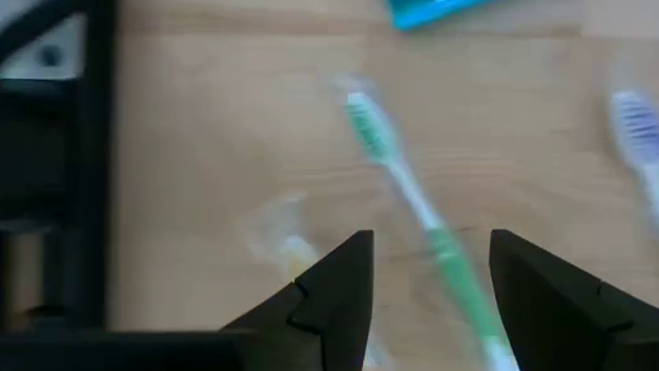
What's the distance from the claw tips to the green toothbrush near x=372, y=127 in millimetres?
From the end effector fingertips to the green toothbrush near x=372, y=127 it is 88 mm.
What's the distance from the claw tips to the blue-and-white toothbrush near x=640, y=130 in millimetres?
From the end effector fingertips to the blue-and-white toothbrush near x=640, y=130 it is 115 mm.
